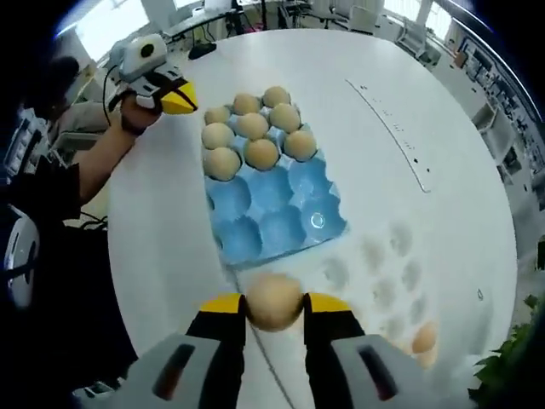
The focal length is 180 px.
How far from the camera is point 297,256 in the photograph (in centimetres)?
18.3

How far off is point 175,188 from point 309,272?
22.2 cm

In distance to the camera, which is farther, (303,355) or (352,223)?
(352,223)

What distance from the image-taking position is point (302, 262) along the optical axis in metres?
0.182

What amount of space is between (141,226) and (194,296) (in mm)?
143

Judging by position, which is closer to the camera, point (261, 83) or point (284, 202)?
point (284, 202)

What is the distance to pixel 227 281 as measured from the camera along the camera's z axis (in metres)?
0.205

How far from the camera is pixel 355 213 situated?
0.223 metres

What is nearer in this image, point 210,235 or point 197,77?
point 210,235

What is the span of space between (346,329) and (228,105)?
1.007 ft

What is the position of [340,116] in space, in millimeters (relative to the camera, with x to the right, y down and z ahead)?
(115, -168, 273)

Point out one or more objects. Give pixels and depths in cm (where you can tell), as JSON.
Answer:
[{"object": "blue egg tray", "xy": [272, 223], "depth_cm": 19.8}, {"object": "clear dimpled plastic sheet", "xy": [383, 273]}, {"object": "brown egg", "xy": [272, 298], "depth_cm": 9.8}, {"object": "white round table", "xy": [443, 153]}]

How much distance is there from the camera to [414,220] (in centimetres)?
21.7

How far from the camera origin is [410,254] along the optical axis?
188 mm

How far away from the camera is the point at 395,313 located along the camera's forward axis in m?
0.157

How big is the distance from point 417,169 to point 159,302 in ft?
1.550

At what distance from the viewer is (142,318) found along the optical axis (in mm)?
187

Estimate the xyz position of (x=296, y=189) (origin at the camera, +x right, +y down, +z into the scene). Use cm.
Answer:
(2.5, -2.4, 20.4)
